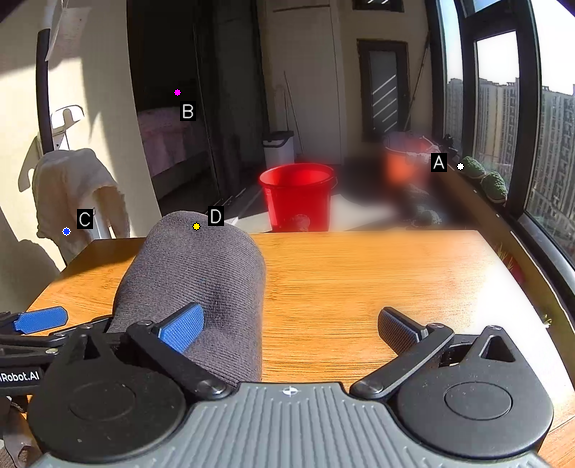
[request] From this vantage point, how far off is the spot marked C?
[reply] 34.5cm
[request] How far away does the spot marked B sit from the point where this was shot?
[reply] 155.1cm
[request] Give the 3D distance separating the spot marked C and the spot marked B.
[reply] 165.3cm
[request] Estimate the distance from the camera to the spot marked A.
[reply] 137.8cm
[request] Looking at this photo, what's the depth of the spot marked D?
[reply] 18.7cm
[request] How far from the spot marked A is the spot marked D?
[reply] 171.1cm
